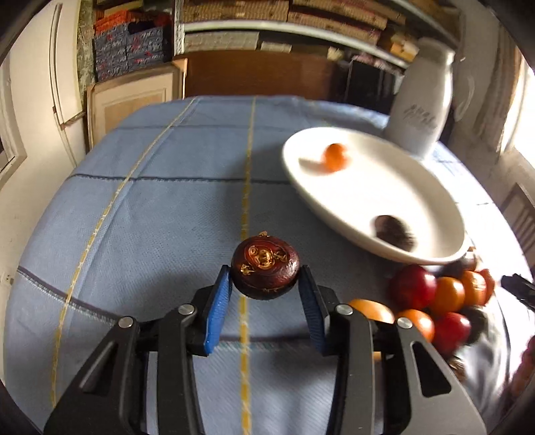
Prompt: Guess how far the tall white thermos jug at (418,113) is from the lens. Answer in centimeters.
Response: 30 centimeters

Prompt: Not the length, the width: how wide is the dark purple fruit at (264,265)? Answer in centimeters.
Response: 4 centimeters

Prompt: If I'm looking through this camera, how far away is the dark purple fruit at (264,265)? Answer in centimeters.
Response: 11 centimeters

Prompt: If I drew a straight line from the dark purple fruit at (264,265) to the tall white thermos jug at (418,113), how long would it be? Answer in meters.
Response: 0.46 meters

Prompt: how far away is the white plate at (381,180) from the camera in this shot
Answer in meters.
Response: 0.26 meters

